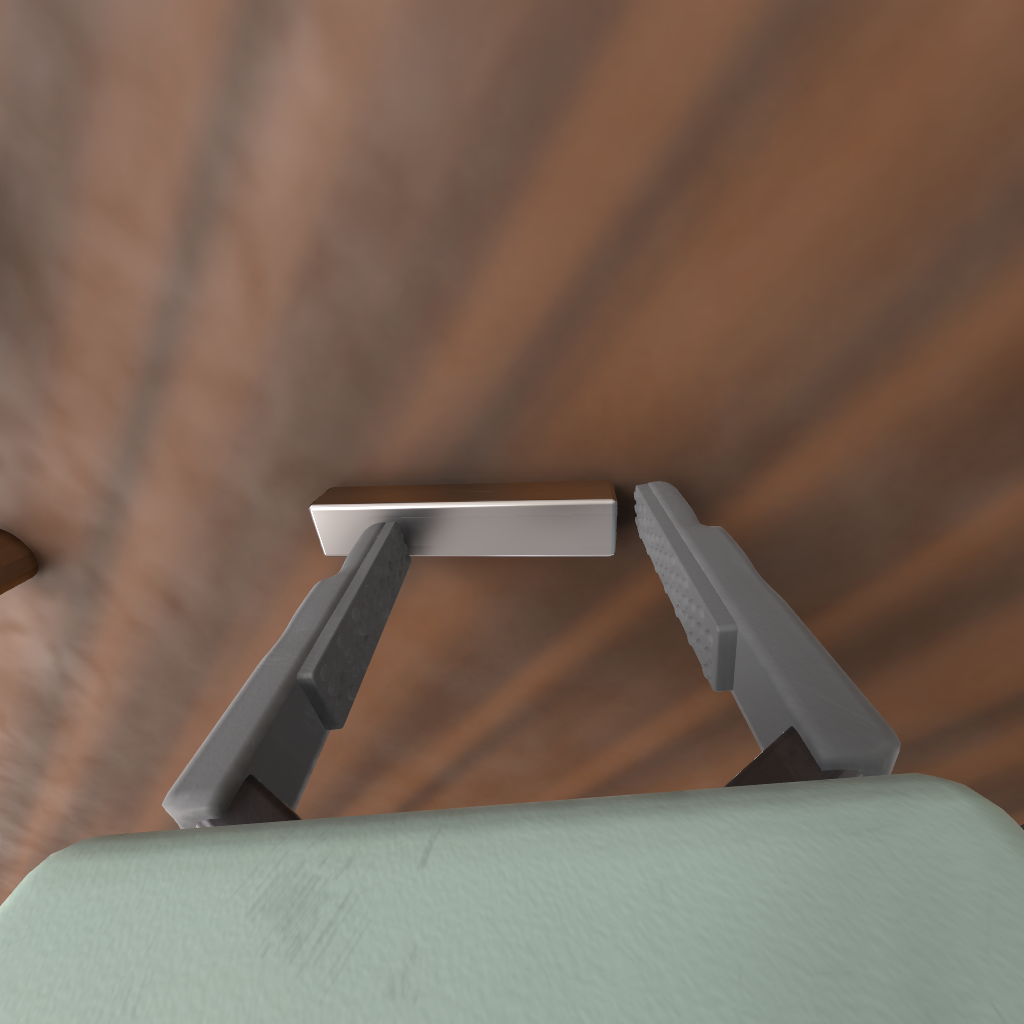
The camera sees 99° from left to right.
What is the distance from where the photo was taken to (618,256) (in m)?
0.108

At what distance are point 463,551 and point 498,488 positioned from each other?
0.90 inches

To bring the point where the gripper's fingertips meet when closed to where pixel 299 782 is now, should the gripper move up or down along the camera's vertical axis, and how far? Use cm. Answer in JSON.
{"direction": "down", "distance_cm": 4.5}

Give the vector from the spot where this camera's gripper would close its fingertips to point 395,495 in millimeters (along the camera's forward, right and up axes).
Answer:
(2, -39, 8)

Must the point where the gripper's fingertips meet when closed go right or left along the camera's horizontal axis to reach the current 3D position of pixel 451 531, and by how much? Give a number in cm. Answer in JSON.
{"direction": "left", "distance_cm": 2.0}

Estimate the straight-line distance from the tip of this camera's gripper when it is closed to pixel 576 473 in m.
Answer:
0.024

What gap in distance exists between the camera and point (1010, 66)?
0.282 feet

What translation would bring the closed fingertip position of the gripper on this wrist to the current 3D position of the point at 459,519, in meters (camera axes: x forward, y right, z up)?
(-0.004, -0.018, 0.000)

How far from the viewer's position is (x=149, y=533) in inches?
6.61

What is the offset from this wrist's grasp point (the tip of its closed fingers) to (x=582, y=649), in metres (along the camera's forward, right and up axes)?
(0.036, 0.026, -0.052)

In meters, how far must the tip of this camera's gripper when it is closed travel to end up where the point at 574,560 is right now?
0.030

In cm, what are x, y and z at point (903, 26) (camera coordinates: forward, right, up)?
(8.5, 7.8, 9.6)

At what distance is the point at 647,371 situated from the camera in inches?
4.73

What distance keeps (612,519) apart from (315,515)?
0.092m

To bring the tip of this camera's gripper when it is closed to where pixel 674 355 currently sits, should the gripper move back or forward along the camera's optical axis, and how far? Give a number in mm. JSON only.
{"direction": "back", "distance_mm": 17}

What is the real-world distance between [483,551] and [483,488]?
0.020 m

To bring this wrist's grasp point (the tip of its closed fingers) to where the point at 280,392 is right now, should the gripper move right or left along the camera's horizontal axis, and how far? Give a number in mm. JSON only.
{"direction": "left", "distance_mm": 74}

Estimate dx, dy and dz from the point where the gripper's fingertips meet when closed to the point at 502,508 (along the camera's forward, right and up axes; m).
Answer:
(-0.008, -0.005, 0.004)

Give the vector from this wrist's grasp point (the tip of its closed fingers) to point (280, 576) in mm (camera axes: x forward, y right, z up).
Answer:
(36, -94, -23)

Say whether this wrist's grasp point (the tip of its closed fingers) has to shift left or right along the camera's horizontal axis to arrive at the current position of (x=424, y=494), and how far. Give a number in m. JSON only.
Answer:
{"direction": "left", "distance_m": 0.029}
